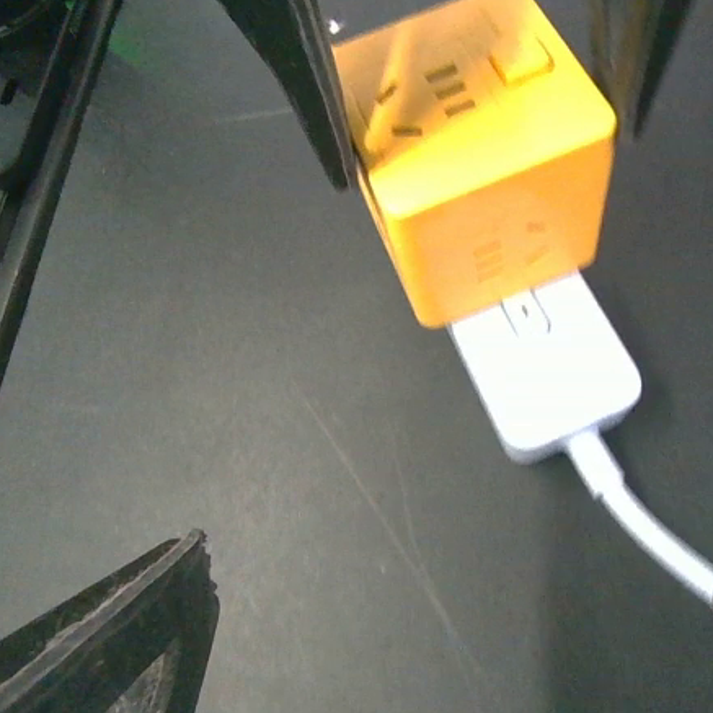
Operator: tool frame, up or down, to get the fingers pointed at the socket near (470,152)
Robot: The gripper should go up.
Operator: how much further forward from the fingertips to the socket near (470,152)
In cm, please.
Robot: That'd be 7.1 cm.
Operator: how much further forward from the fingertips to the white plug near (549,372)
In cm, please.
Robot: That'd be 9.1 cm.
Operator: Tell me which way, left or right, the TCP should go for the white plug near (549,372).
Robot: Right, that's it.
